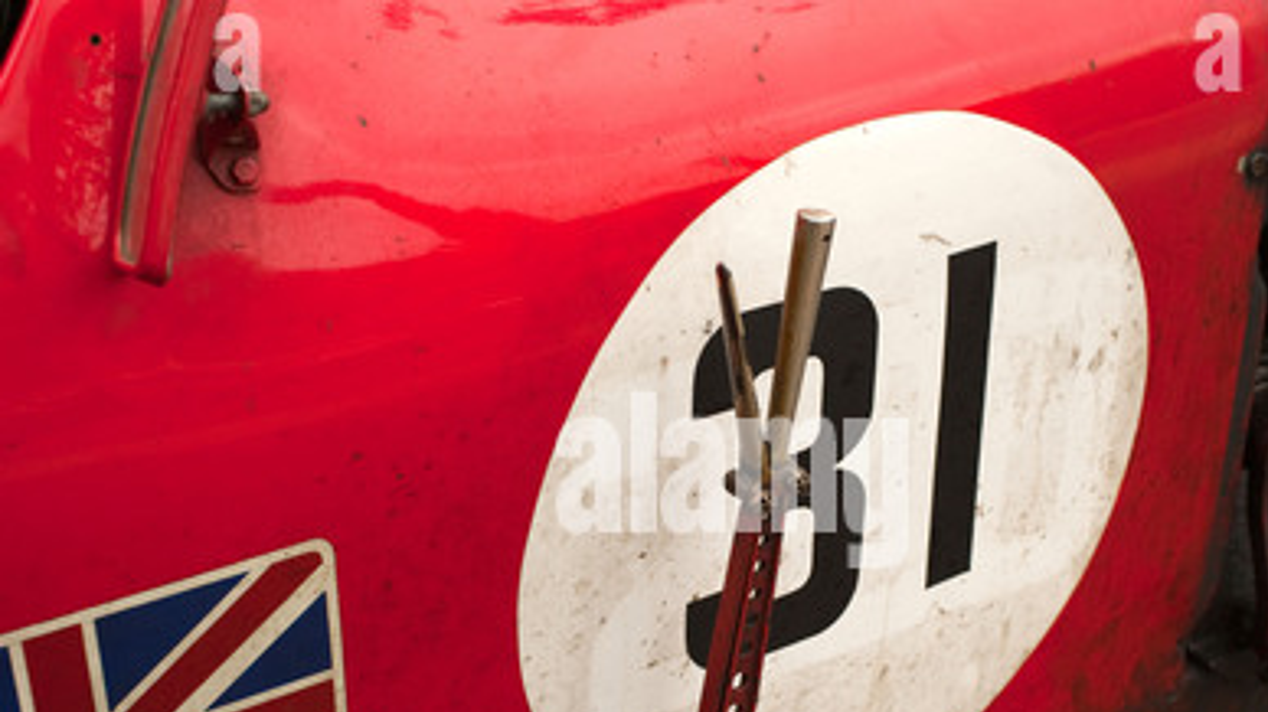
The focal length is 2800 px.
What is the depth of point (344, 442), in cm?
132.6
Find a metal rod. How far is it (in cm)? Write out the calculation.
Location: (799, 324)
Opposite edges: (772, 471), (818, 210)
Size in the image = √((818 - 772)² + (471 - 210)²) = 265 px
True size ≈ 12.8 cm
Depth = focal length × true size / size in the image = 2800 × 12.8 / 265 = 135.2 cm
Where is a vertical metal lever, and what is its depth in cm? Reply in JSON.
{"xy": [743, 615], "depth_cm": 144.0}
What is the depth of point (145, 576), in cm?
129.1
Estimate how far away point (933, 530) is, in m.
1.572
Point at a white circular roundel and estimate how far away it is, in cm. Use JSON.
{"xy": [893, 465], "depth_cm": 153.4}
